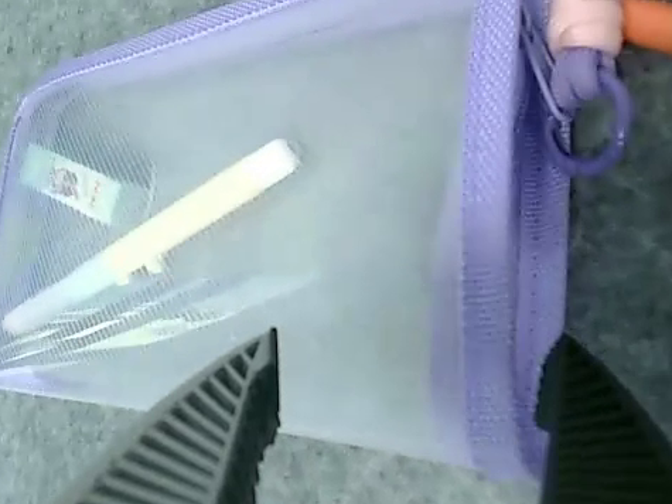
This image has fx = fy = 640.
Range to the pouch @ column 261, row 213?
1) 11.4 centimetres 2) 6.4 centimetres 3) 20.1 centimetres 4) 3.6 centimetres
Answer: 3)
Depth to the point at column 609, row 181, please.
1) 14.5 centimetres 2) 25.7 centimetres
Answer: 1)
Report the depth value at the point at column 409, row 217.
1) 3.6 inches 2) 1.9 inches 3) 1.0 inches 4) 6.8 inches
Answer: 4)
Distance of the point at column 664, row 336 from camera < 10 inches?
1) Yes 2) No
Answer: 1)
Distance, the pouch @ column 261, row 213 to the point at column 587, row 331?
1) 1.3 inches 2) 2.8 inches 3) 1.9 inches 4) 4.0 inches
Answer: 4)
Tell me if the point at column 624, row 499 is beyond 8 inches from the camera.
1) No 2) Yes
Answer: 1)
